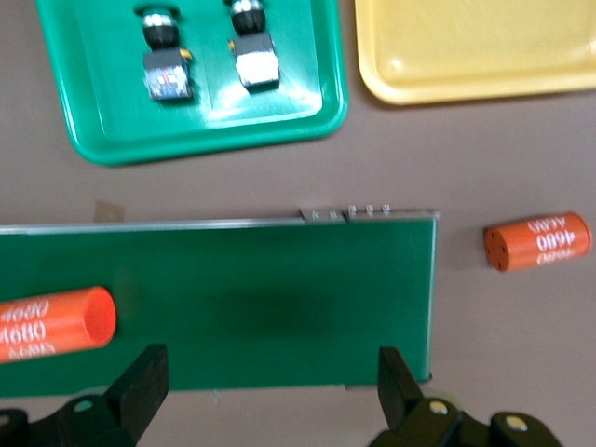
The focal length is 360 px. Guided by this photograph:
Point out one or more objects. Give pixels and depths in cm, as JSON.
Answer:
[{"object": "yellow tray", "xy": [475, 57], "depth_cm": 33.9}, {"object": "green tray", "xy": [206, 130], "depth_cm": 34.3}]

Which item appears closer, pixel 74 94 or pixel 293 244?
pixel 293 244

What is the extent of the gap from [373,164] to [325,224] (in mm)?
100

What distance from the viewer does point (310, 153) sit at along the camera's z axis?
1.153 ft

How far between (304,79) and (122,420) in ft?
1.005

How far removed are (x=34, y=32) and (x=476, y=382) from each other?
569 millimetres

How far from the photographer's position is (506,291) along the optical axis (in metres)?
0.385

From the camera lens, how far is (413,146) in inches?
13.90

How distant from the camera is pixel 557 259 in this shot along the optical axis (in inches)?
13.82

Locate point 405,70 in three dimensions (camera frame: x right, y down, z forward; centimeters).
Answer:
(10.0, -14.7, 34.0)

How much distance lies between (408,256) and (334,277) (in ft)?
0.211

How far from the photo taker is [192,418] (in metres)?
0.402

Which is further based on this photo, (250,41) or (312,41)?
(312,41)

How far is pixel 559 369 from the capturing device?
40.3 centimetres

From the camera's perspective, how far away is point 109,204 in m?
0.355

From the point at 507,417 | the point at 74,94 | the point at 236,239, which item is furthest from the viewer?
the point at 74,94

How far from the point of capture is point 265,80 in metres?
0.314

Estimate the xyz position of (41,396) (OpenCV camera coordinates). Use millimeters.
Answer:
(-228, 151, 315)
